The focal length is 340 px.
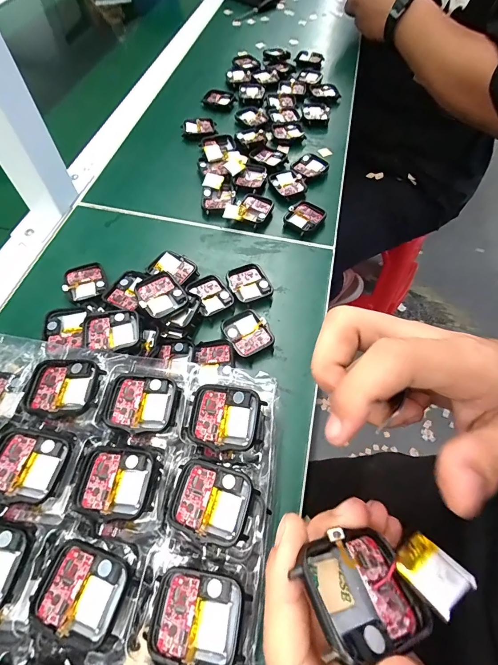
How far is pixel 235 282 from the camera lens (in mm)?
332

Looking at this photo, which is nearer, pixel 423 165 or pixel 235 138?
pixel 235 138

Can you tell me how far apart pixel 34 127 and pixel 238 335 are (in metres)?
0.278

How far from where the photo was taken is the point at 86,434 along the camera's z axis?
213mm

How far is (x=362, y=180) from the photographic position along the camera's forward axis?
2.332 ft

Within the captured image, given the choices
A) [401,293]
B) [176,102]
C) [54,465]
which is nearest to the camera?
[54,465]

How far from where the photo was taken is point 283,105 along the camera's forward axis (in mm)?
501

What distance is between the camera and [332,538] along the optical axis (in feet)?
0.428

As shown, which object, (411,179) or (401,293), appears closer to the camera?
(411,179)

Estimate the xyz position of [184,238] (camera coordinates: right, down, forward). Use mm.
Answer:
(-69, -101, 368)

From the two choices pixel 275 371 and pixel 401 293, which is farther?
pixel 401 293

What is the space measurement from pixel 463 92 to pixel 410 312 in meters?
0.813

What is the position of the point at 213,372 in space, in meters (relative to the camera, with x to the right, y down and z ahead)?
(-0.029, 0.033, 0.282)

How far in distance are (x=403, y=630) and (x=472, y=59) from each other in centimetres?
66.8

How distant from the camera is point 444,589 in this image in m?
0.122

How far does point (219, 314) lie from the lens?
1.047 ft

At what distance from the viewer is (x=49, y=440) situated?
0.210 meters

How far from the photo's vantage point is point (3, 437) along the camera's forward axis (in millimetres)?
209

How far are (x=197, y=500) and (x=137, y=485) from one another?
37 millimetres

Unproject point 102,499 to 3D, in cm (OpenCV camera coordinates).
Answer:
(-8.3, 9.5, 19.4)

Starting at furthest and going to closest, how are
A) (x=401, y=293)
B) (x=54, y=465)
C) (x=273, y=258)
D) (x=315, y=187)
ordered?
1. (x=401, y=293)
2. (x=315, y=187)
3. (x=273, y=258)
4. (x=54, y=465)

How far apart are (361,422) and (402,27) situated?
27.58 inches

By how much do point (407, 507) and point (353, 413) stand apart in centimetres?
27.7
